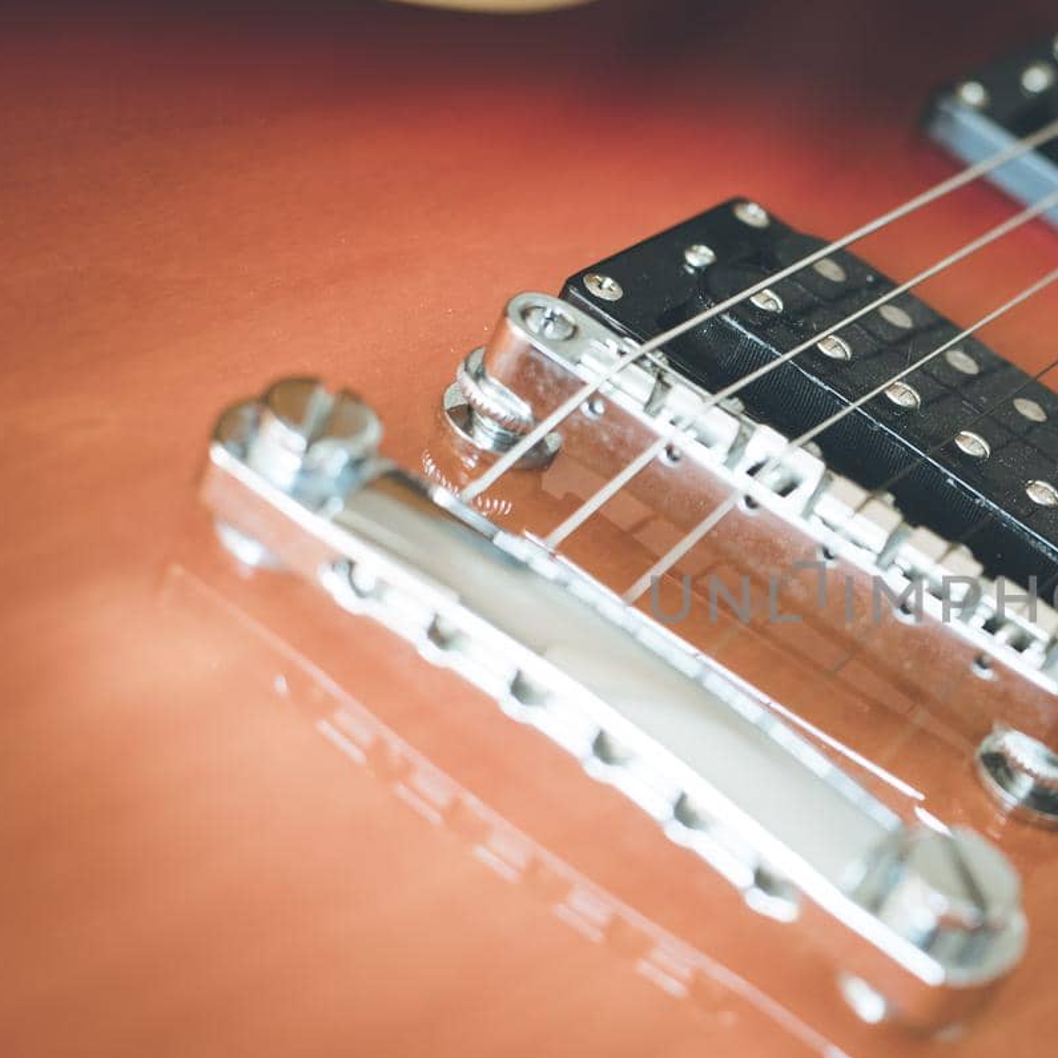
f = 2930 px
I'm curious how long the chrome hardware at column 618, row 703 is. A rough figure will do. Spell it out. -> Ninety-seven millimetres
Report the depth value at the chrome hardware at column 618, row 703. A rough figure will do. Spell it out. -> Two hundred ninety-three millimetres
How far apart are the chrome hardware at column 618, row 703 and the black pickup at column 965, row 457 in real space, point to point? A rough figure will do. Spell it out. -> Sixty-eight millimetres
